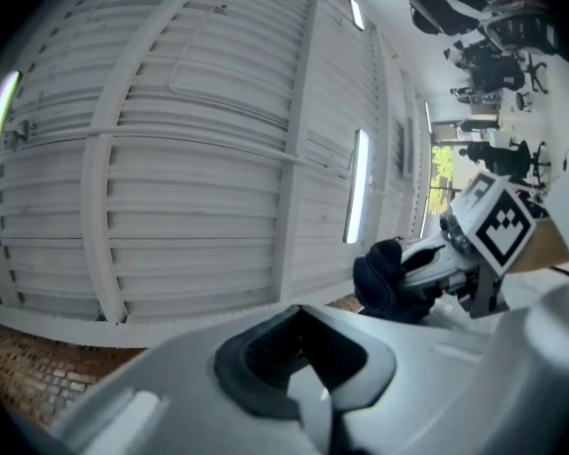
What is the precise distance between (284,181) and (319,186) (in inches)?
17.57

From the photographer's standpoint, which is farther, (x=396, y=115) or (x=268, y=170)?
(x=396, y=115)

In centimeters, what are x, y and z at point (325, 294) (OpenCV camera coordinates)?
(49.6, 81.8, 168.4)

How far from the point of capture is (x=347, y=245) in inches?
75.04

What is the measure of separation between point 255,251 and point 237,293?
1.392 feet

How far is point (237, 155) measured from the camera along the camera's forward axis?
1.05 metres

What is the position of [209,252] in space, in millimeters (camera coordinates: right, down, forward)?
(-570, 185, 1075)

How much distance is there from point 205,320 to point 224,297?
26.3 cm

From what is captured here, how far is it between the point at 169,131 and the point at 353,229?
1569 millimetres

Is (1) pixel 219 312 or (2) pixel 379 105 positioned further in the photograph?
(2) pixel 379 105

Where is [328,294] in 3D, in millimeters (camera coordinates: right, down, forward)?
(541, 832, 1706)

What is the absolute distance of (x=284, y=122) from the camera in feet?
3.89

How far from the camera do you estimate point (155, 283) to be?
2.903 ft

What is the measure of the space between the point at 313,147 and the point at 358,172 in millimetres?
505

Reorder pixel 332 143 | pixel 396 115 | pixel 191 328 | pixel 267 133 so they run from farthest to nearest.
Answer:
pixel 396 115 > pixel 332 143 > pixel 267 133 > pixel 191 328

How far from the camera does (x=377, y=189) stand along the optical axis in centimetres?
195.6

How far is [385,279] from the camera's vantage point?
135 mm

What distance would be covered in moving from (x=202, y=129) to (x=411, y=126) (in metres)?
3.54

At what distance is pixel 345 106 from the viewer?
4.893ft

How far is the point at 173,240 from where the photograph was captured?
930 millimetres

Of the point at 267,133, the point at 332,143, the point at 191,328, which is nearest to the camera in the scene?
the point at 191,328

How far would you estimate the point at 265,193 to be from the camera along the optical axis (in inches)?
48.16
